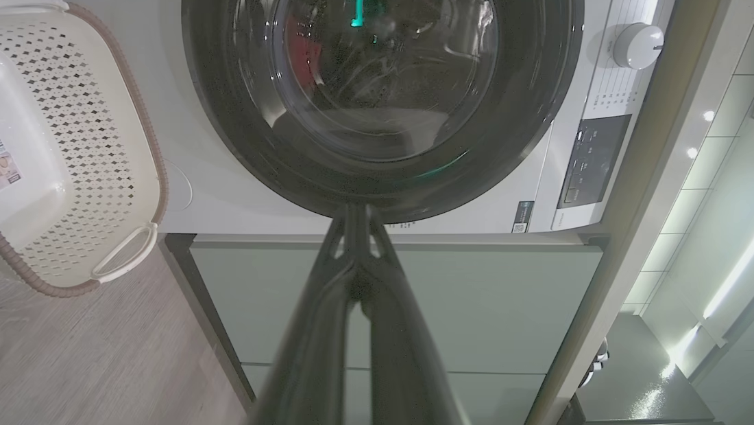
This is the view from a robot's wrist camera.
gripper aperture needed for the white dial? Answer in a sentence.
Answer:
For the white dial, the width is 5.9 cm.
